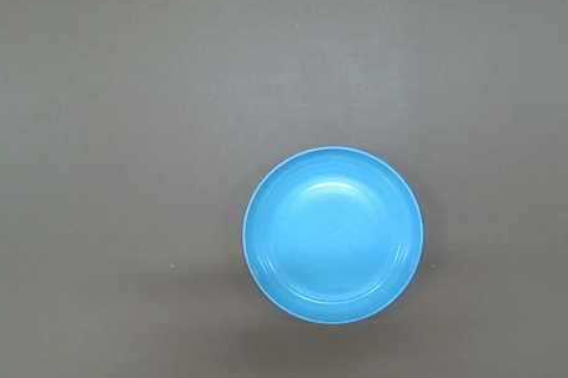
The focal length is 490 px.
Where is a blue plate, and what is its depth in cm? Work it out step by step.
Position in the image: (333, 227)
Endpoints: (269, 298), (396, 172)
Size in pixels = sqrt((396 - 269)^2 + (298 - 172)^2) = 179 px
Actual size ≈ 19.7 cm
Distance from the camera = focal length * actual size / size in pixels = 490 * 19.7 / 179 = 53.9 cm
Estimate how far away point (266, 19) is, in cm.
51.6
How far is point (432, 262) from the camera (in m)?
0.555
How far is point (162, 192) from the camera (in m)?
0.554
